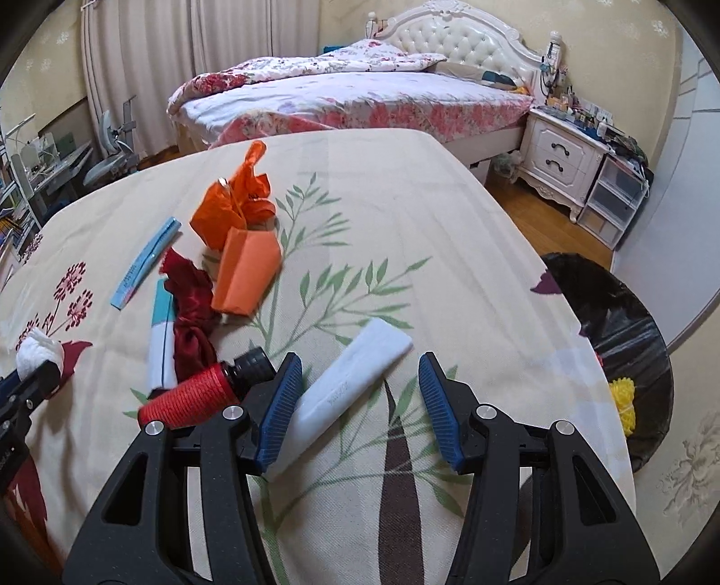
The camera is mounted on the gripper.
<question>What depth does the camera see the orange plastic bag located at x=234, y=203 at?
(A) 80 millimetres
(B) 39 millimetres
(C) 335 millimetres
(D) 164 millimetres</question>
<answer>(D)</answer>
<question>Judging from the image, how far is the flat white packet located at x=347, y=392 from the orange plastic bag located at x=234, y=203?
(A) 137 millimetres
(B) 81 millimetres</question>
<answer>(A)</answer>
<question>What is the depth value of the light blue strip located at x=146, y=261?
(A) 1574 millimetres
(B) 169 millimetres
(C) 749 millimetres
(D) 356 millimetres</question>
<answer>(B)</answer>
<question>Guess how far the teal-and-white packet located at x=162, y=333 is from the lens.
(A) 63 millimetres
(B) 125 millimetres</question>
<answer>(B)</answer>
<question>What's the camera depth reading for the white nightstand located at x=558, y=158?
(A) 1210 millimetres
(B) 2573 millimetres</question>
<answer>(A)</answer>
